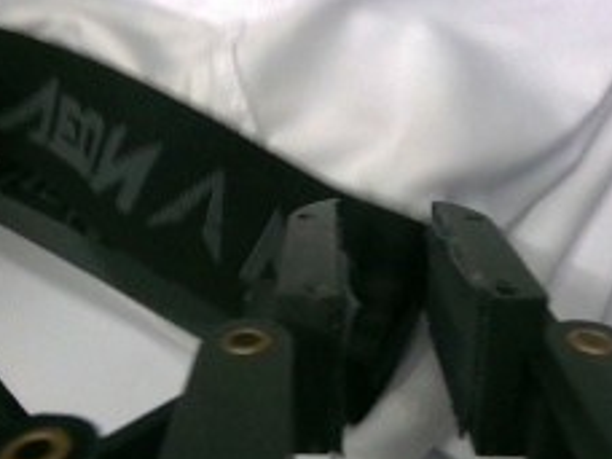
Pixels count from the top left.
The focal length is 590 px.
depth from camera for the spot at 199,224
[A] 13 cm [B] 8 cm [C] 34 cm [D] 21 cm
A
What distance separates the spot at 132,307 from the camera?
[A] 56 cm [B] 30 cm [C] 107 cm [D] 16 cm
D
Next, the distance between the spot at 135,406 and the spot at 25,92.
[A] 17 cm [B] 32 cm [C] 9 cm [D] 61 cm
C
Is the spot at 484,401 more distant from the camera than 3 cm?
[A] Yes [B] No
A
